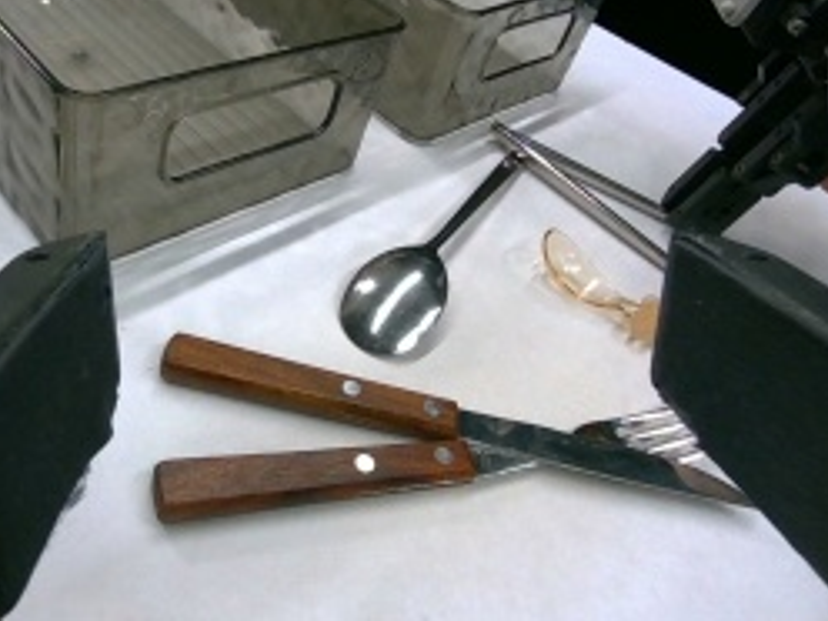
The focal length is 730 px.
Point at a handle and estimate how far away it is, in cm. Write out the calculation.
Pixel: (245, 482)
Edge pixels: (153, 494), (468, 452)
Apparent size = sqrt((468 - 153)**2 + (494 - 452)**2) = 318 px
Physical size ~ 9.7 cm
Depth = focal length * physical size / apparent size = 730 * 9.7 / 318 = 22.3 cm
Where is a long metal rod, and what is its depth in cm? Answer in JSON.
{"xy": [572, 191], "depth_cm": 38.0}
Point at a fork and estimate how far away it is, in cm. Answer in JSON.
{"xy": [652, 429], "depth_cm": 26.7}
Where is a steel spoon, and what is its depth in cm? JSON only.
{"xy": [395, 292], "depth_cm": 27.8}
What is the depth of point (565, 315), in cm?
30.6
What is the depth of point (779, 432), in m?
0.077
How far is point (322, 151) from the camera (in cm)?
31.7
